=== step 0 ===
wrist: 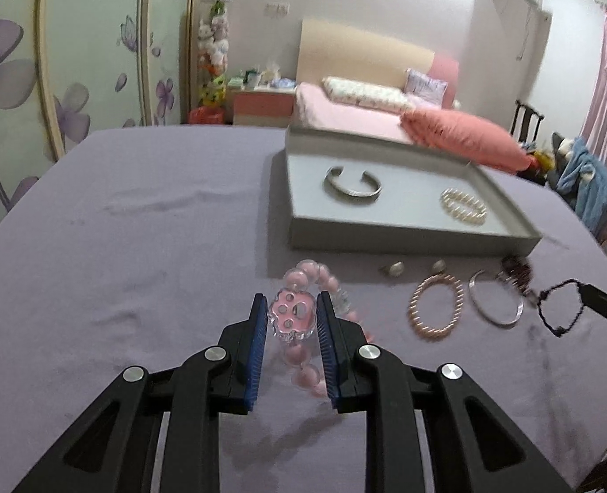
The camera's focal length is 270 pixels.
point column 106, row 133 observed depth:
359 millimeters
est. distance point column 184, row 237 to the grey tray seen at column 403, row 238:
187 millimeters
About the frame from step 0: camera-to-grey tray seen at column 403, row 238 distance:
223 millimeters
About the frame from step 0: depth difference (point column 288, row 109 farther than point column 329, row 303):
1657 millimeters
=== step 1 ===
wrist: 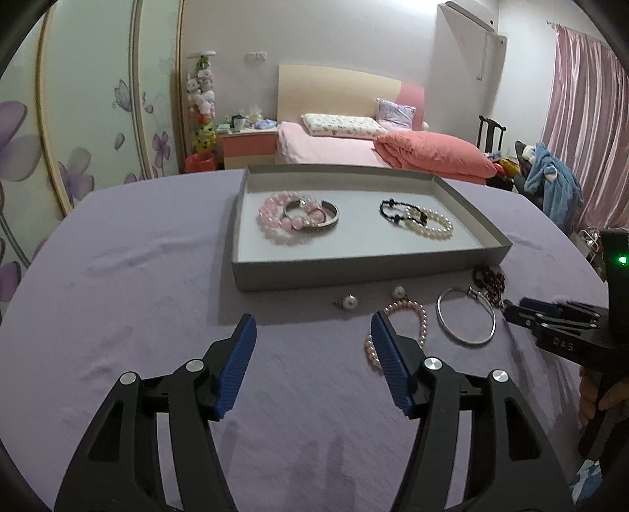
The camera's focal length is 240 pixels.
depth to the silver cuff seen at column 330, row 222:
263 millimeters
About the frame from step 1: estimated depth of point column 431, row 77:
1806 millimeters
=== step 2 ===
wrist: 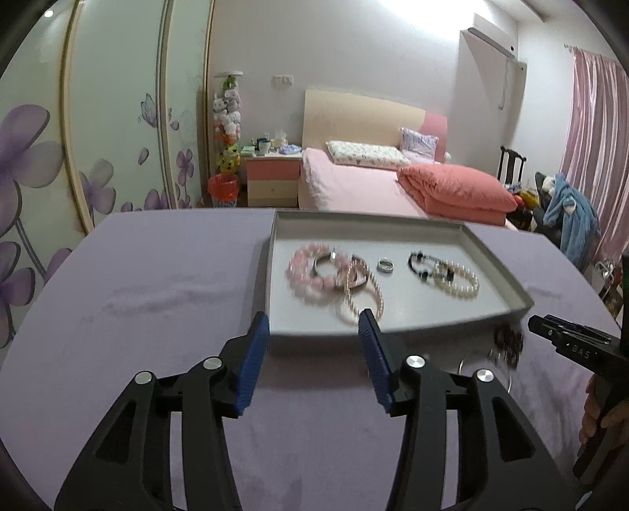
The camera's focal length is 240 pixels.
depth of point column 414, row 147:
1953 millimeters
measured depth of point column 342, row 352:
191 millimeters
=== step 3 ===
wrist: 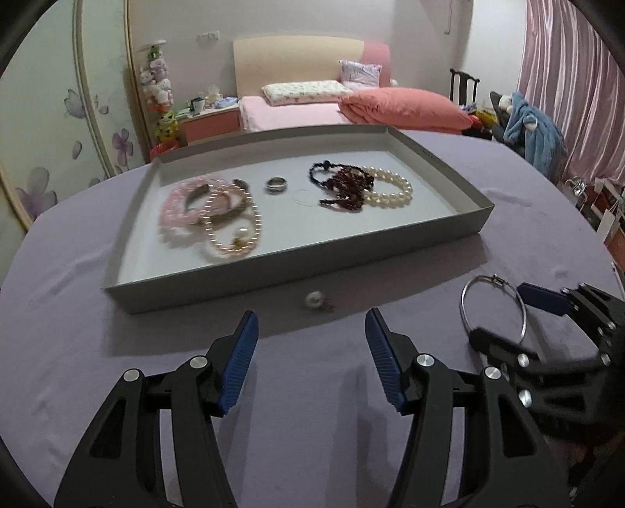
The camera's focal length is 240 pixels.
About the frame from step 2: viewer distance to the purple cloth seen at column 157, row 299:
220 millimeters
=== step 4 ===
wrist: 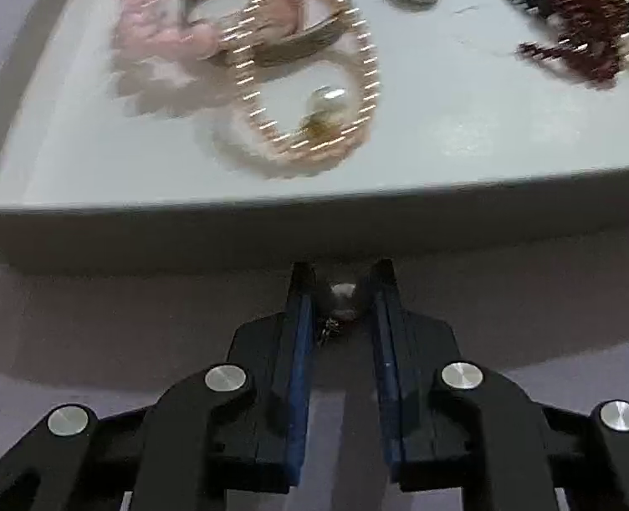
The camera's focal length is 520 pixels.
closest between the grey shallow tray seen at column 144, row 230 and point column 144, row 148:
the grey shallow tray seen at column 144, row 230
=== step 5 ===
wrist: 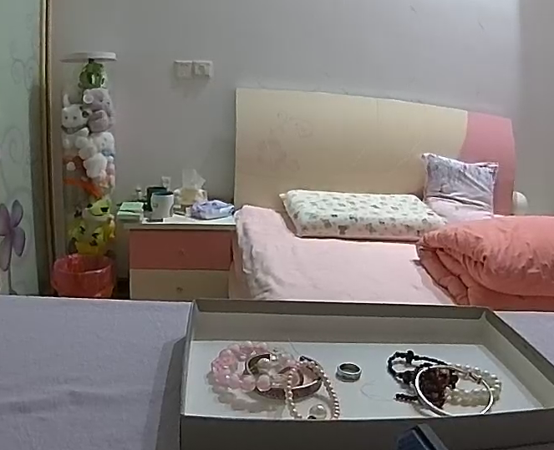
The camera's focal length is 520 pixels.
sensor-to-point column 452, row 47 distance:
2435 millimeters
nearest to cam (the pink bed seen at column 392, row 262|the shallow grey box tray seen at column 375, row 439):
the shallow grey box tray
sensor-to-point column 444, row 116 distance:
2441 millimeters
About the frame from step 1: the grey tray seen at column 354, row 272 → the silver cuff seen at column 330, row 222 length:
83 millimeters
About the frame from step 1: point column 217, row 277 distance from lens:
204 millimeters
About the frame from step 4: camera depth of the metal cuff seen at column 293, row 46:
162 millimeters
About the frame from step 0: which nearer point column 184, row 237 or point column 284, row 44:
point column 184, row 237
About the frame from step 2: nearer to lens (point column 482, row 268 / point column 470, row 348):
point column 470, row 348
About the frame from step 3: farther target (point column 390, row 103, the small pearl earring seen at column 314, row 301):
point column 390, row 103
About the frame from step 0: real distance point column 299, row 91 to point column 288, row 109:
166 millimeters
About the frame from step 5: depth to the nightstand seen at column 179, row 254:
2103 millimeters
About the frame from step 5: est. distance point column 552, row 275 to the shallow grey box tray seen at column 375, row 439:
1249 millimeters
